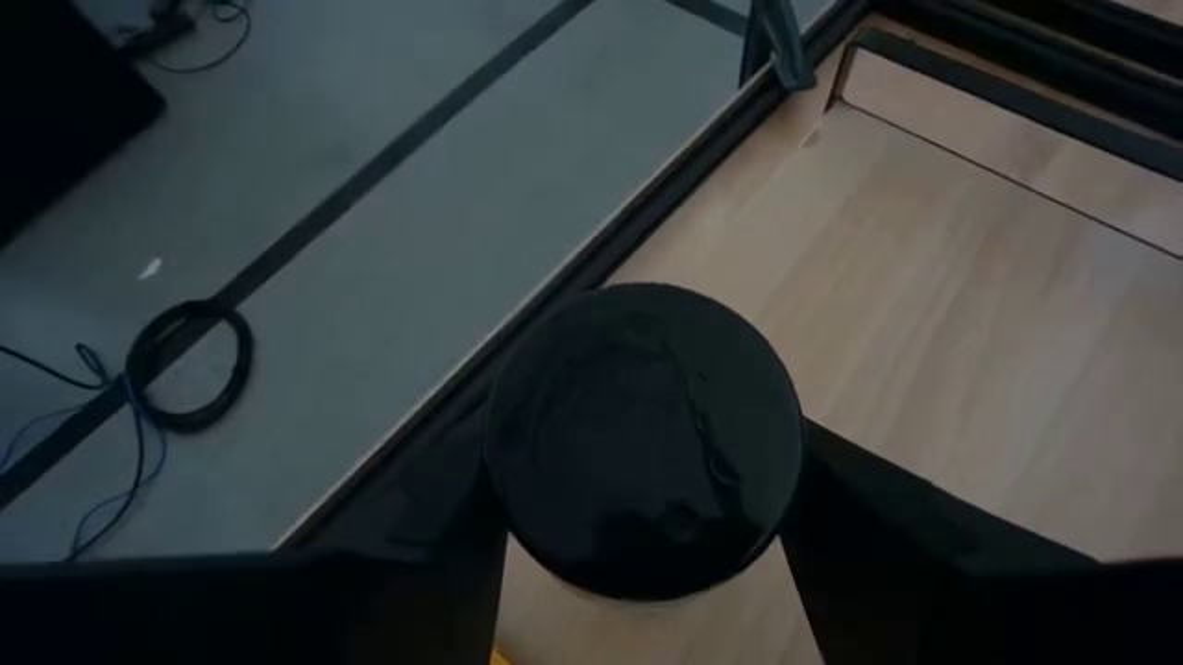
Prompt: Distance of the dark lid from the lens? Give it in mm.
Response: 78

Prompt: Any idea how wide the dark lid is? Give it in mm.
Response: 41

